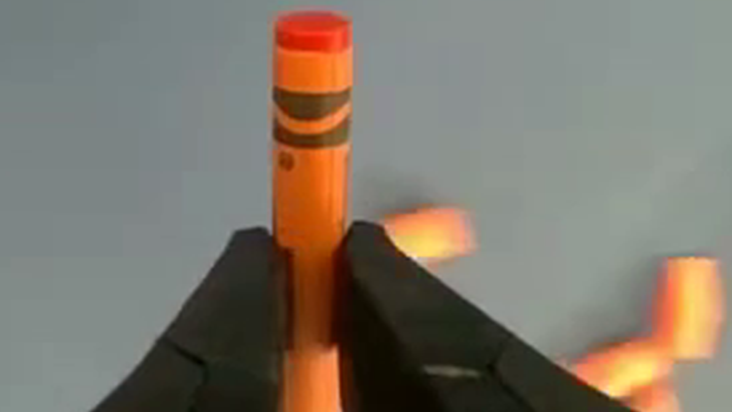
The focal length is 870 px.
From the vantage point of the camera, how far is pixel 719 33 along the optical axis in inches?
8.30

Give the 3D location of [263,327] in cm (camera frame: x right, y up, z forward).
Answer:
(-0.9, -1.1, 7.8)

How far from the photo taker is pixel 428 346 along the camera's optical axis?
3.01 inches

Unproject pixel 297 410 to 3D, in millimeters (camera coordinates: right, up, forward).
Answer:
(-9, -25, 107)

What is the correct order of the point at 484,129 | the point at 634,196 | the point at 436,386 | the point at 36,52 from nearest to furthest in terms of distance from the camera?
1. the point at 436,386
2. the point at 36,52
3. the point at 484,129
4. the point at 634,196

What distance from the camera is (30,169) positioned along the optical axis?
154 mm

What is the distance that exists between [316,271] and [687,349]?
16.7 centimetres

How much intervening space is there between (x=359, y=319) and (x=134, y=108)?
3.40 inches

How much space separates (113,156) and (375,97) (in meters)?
0.054

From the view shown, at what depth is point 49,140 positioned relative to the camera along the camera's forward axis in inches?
6.02

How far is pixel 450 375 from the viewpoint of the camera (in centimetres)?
7.1

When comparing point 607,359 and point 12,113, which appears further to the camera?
point 607,359

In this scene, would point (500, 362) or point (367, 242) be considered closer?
point (500, 362)

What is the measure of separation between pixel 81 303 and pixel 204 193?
0.109 ft

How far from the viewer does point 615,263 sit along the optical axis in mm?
230

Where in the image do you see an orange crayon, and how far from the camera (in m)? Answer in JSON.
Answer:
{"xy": [308, 140], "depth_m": 0.097}

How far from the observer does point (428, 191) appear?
0.640ft

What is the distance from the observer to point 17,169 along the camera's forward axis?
15.3 cm
